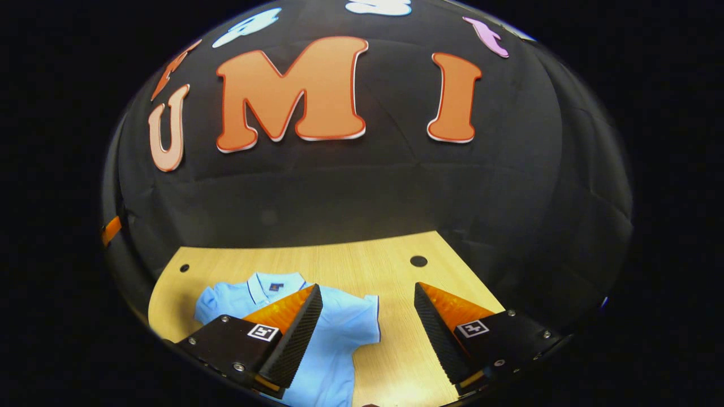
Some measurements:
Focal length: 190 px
- Need depth of the light blue short-sleeved shirt at (334, 333) from the camera. Use mm.
- approximately 275 millimetres
- Need depth of the wooden table at (351, 266) from the camera. Use mm.
- approximately 477 millimetres
- Need depth of the black cloth wall at (362, 192) from the camera. Use mm.
- approximately 474 millimetres
